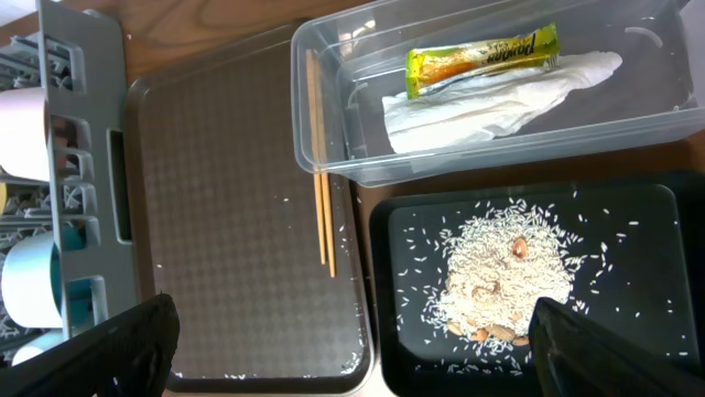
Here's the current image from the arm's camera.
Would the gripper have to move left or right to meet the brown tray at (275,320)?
left

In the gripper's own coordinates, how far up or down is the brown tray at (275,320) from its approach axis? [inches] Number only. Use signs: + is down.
8.8

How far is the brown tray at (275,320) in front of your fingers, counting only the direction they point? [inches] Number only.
9.4

